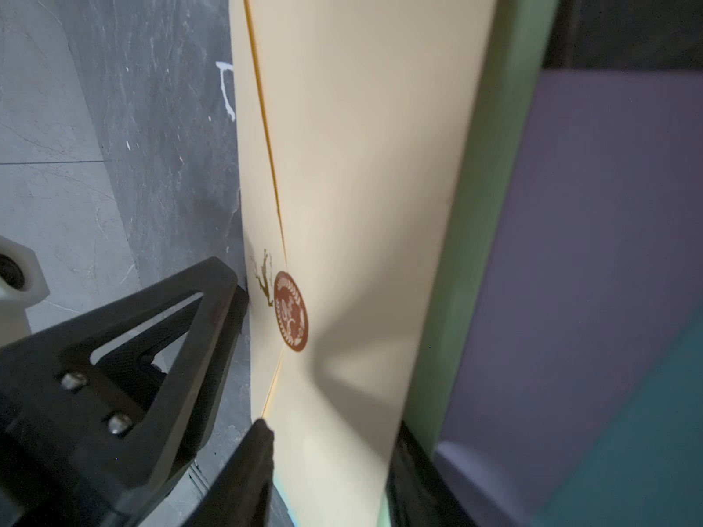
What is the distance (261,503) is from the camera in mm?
83

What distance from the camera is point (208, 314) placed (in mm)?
122

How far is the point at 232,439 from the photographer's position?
9.77 inches

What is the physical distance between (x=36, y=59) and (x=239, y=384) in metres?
0.525

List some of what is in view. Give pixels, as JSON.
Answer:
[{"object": "cream envelope", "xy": [359, 182]}]

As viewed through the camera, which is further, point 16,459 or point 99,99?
point 99,99

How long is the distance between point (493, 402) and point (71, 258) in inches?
20.88

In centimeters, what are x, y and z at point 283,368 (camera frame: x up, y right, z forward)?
(-4.8, -3.4, 14.3)

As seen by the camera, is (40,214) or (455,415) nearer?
(455,415)

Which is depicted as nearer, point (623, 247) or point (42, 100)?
point (623, 247)

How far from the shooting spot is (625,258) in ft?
0.179

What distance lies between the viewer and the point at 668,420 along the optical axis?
0.184 ft

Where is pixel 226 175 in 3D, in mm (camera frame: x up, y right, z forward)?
(41, -63, 144)

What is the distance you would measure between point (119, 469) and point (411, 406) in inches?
3.55

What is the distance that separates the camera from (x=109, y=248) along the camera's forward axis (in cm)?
41.8

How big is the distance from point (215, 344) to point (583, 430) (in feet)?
0.408

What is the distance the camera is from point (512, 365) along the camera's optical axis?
0.237 ft

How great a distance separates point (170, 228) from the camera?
22.9cm
